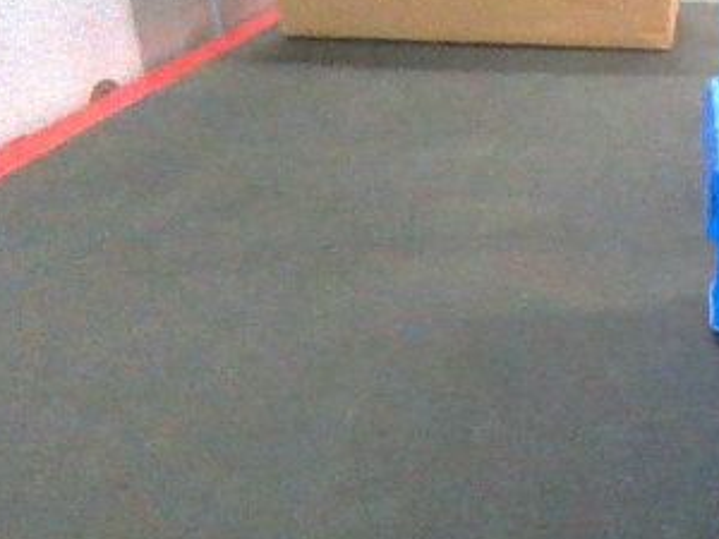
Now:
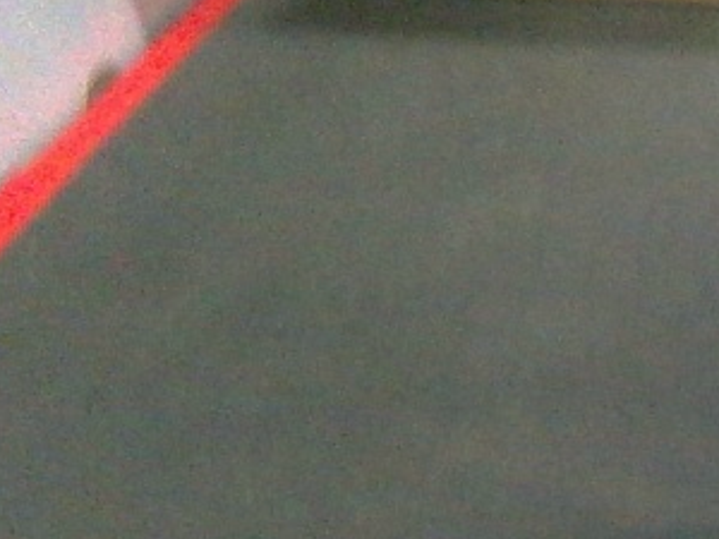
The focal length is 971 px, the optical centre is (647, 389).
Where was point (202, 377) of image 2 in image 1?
[189, 236]
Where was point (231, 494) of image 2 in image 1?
[213, 295]
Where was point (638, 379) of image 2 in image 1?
[578, 235]
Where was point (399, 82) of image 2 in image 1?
[370, 88]
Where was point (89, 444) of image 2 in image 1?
[85, 271]
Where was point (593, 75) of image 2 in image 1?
[541, 86]
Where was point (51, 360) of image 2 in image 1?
[51, 229]
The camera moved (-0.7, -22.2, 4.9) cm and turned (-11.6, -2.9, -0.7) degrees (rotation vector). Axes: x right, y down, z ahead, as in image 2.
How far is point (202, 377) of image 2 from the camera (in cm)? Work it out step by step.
Same point in image 1: (189, 236)
Lens distortion: small
Without the rotation = (189, 236) rotated by (11.6, 2.9, 0.7) degrees = (228, 25)
Disparity in y = 25 − 377 = -352 px
Pixels from centre = 25 − 389 = -364 px
Depth = (focal length × move down − pixels from centre × move ahead) / disparity = (971 × (-22.2) − (-364) × 4.9) / (-352) = (-21556.2 − (-1783.6)) / (-352) = -19772.6 / (-352) = 56.2 cm
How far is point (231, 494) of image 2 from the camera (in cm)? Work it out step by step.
Same point in image 1: (213, 295)
Lens distortion: small
Without the rotation = (213, 295) rotated by (11.6, 2.9, 0.7) degrees = (257, 89)
Disparity in y = 89 − 494 = -405 px
Pixels from centre = 89 − 389 = -300 px
Depth = (focal length × move down − pixels from centre × move ahead) / disparity = (971 × (-22.2) − (-300) × 4.9) / (-405) = (-21556.2 − (-1470)) / (-405) = -20086.2 / (-405) = 49.6 cm
